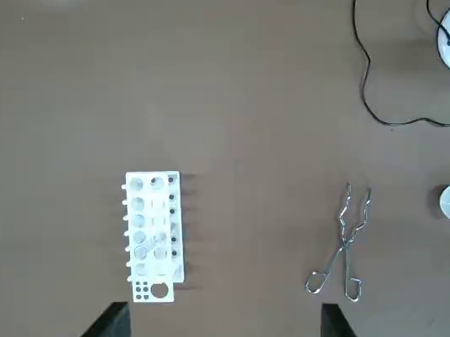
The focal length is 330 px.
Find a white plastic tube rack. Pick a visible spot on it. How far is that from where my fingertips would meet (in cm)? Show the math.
Where the fingertips would meet: pixel (227, 307), depth ≈ 15.6 cm
White plastic tube rack: pixel (152, 235), depth ≈ 54.8 cm
Forward = object depth − fingertip depth = 54.8 − 15.6 = 39.2 cm
Right of the fingertips ≈ -14.7 cm
Down from the fingertips ≈ 0.6 cm
Distance = √(forward² + right² + down²) = √(39.2² + (-14.7)² + 0.6²) = 41.9 cm
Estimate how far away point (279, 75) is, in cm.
59.8
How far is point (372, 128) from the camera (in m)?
0.608
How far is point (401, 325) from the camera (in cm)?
66.1
